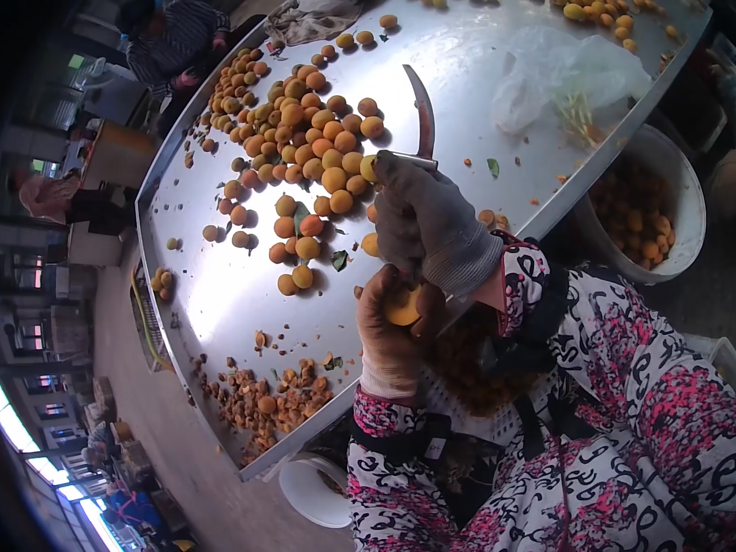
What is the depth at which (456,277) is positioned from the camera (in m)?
0.209

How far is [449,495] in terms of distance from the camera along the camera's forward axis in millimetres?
292

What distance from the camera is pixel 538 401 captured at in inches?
18.48

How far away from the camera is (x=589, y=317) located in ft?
0.551

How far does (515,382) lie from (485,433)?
149mm

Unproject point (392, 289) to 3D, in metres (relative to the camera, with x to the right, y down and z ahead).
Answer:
(0.022, 0.012, 0.261)

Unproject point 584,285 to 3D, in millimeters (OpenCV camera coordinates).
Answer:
(175, 7, 180)

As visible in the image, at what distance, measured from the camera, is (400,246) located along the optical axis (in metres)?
0.219

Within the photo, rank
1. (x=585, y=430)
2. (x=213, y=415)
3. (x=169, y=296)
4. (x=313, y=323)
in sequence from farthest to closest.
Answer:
(x=169, y=296) → (x=213, y=415) → (x=313, y=323) → (x=585, y=430)

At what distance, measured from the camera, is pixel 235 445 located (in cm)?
53.4

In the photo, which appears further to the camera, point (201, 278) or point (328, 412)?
point (201, 278)

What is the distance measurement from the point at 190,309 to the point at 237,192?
33.0 cm

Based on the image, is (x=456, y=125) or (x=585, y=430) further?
(x=456, y=125)

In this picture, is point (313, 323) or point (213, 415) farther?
point (213, 415)

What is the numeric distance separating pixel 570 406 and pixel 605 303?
9.04 inches

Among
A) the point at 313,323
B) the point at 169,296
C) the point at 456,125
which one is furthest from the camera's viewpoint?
the point at 169,296

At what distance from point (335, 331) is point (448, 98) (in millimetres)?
425

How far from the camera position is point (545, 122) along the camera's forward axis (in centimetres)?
31.8

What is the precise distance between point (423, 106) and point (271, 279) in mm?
423

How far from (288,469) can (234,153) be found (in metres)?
0.886

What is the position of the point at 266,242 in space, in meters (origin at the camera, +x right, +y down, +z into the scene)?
(-0.203, -0.066, 0.534)

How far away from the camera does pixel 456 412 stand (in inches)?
23.33

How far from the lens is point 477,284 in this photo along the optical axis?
0.202 m
